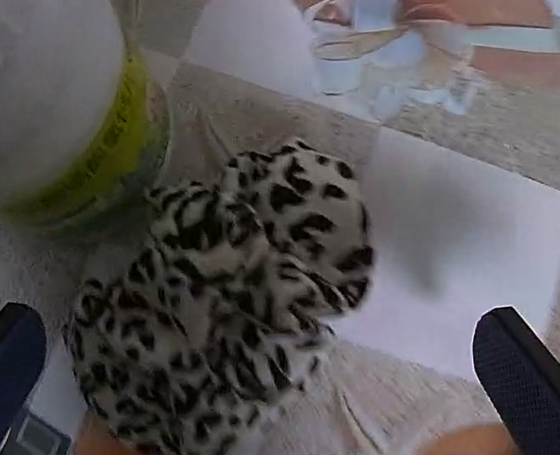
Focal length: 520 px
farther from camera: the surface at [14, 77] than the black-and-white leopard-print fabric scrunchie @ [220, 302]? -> No.
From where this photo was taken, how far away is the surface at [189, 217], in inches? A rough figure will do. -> ~4 in.
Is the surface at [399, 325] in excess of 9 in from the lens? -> No.
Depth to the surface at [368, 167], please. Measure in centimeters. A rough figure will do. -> ~15 cm.
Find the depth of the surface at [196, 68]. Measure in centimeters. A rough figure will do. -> ~15 cm.
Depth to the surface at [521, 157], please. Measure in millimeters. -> ~143 mm.
